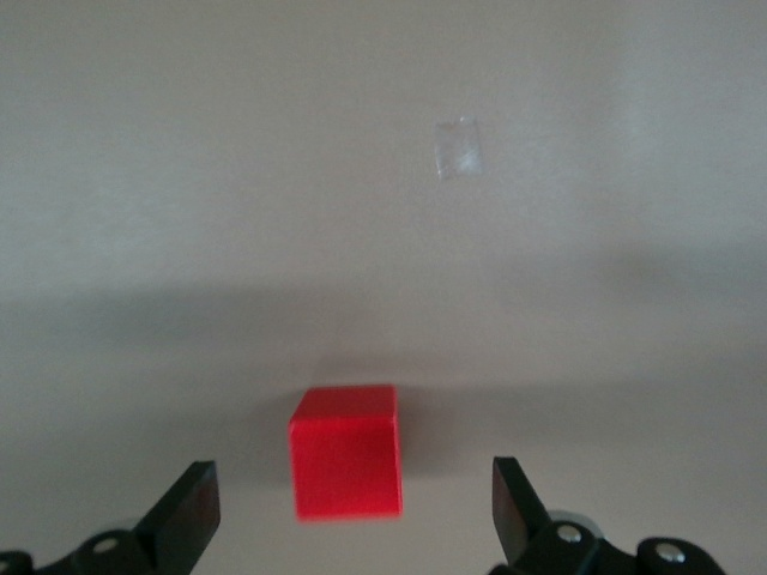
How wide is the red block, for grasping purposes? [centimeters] 4.8
